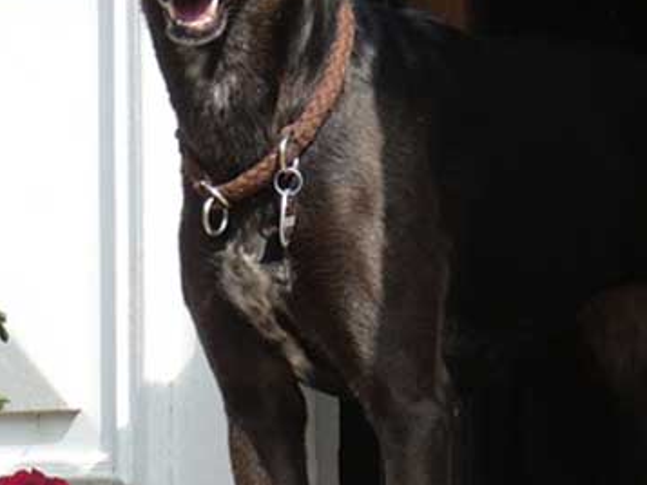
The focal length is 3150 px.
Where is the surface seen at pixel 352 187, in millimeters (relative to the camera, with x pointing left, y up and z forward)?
(-35, 66, 3758)

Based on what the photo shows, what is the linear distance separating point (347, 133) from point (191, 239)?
0.23 meters

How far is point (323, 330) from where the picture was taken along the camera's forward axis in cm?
377

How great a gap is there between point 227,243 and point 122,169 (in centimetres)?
42

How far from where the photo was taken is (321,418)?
4.22m

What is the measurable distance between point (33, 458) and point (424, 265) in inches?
25.7

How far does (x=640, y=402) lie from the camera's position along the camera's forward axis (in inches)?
172

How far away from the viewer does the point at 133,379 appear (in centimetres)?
412

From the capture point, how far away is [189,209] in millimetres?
3800

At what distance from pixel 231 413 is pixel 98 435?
324 mm

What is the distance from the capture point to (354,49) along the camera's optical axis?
152 inches

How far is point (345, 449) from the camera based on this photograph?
5025 mm

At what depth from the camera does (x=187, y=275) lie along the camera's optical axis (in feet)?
12.5

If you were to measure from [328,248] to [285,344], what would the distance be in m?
0.14

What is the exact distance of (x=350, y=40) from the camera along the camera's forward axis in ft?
12.7

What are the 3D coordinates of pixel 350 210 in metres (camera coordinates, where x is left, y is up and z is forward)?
(-0.03, 0.04, 3.74)

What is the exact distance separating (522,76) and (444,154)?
300mm

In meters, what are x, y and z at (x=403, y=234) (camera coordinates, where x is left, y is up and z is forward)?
(-0.10, 0.01, 3.79)
